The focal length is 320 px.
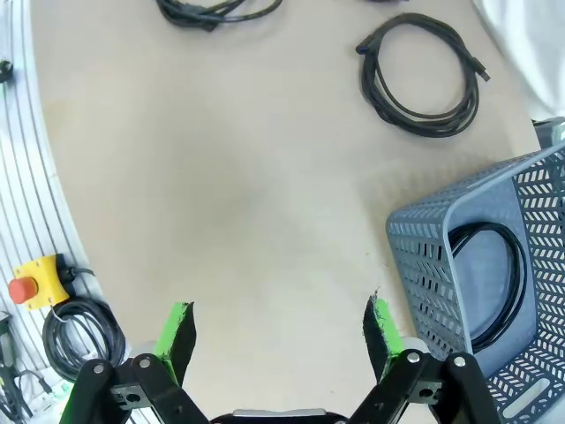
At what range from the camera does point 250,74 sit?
0.309 meters

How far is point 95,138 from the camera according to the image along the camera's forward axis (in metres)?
0.295

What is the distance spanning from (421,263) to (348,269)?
8.6 centimetres

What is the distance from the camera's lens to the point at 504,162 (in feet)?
0.971

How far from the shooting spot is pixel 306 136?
31.7 centimetres

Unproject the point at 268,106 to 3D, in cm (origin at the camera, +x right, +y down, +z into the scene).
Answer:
(-1.4, -11.4, 31.2)

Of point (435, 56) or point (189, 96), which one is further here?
point (435, 56)

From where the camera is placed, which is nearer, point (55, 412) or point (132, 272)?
point (132, 272)

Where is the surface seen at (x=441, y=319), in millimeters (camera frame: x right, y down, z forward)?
(140, 89, 247)

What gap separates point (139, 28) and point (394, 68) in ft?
0.971

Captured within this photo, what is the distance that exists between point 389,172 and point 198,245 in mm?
213

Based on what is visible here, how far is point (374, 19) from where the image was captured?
320 mm

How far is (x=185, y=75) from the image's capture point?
30.2cm

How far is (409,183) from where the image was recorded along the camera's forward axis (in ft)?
1.080

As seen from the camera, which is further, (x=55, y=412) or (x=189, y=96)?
(x=55, y=412)

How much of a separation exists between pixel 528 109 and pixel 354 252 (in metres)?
0.343

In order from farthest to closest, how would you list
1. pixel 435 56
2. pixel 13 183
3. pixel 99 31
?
pixel 13 183
pixel 435 56
pixel 99 31

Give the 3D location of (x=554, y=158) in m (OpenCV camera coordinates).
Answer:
(0.307, -0.067, 0.260)

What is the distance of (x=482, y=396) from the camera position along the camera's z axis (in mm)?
69

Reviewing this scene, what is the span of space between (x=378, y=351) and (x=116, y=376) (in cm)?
9.3

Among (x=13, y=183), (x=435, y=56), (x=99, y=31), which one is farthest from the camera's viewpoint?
(x=13, y=183)

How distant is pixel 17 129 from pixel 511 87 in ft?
2.619

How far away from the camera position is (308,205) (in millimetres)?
319
